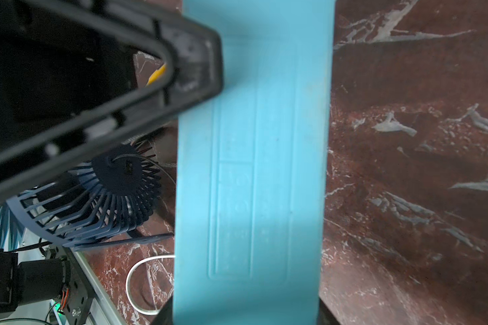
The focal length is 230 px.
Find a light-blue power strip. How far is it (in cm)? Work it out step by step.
Location: (253, 138)
Edges: (178, 178), (324, 183)
Apparent size = sqrt((324 - 178)^2 + (183 - 178)^2) = 146 px
Real size: about 4.9 cm
Depth = focal length * real size / apparent size = 230 * 4.9 / 146 = 7.7 cm
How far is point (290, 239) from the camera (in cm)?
7.7
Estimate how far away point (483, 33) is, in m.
0.139
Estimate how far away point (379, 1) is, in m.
0.176
